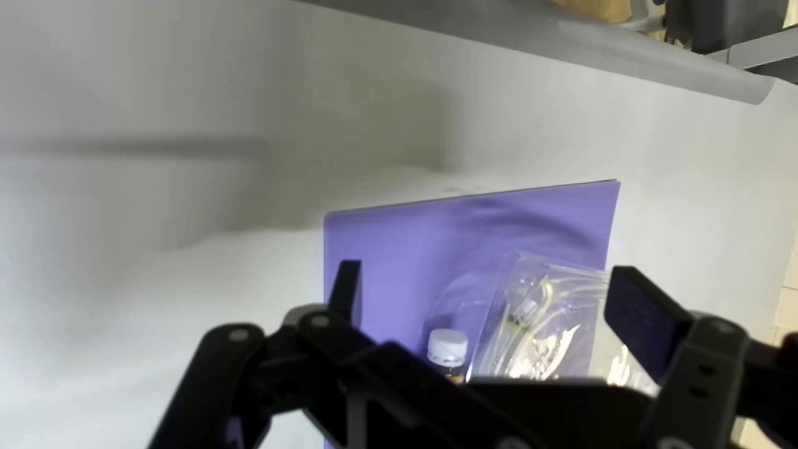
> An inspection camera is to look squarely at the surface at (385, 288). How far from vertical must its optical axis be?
Around 0 deg
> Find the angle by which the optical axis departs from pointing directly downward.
Around 40 deg
